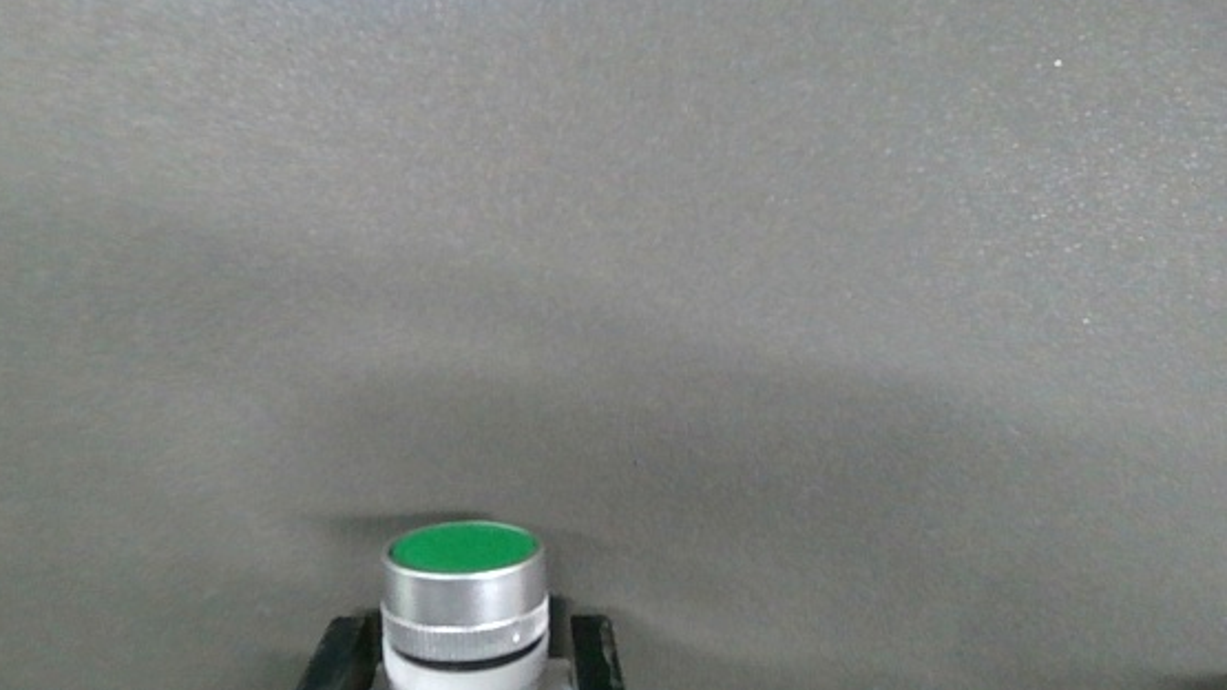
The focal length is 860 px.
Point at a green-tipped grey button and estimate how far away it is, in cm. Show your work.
Position in the image: (467, 591)
Opposite edges: (385, 592), (547, 592)
Size in the image = 547 - 385 = 162 px
Real size ≈ 2.6 cm
Depth = focal length * real size / size in the image = 860 * 2.6 / 162 = 13.8 cm
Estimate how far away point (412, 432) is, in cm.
15.8
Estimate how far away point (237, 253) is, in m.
0.152
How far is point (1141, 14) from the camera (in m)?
0.145
